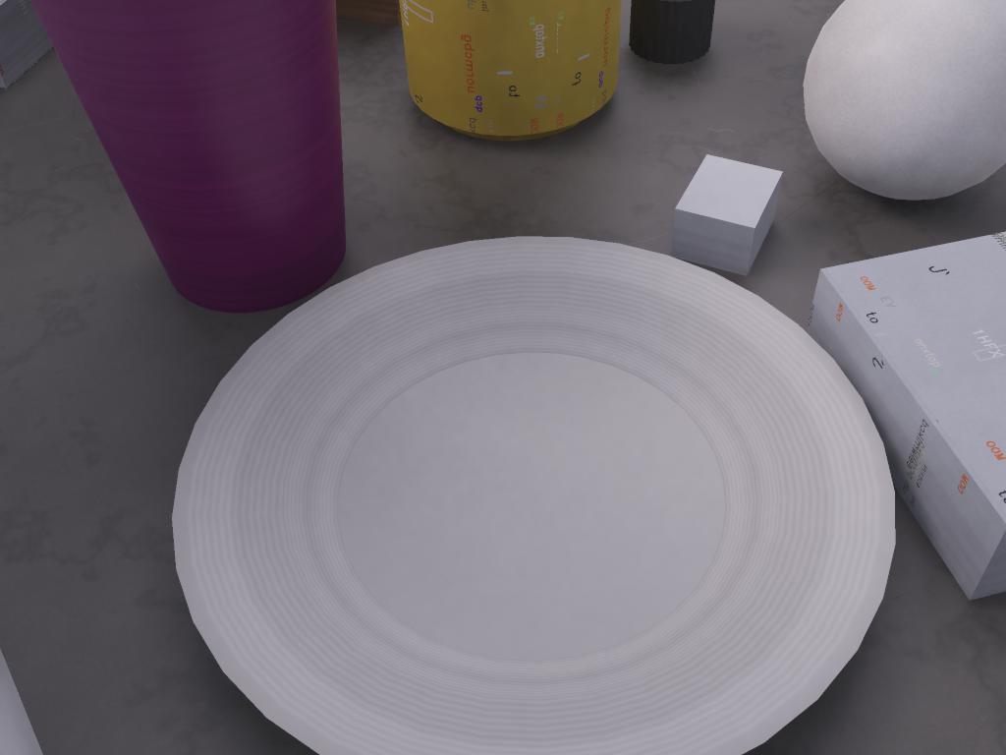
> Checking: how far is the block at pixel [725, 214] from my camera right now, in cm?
29.8 cm
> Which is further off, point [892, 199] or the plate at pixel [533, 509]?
point [892, 199]
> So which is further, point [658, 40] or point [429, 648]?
point [658, 40]
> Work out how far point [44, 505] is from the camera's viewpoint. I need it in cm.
25.6 cm
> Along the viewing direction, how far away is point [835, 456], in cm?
24.2 cm
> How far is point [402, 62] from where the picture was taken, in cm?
39.8 cm
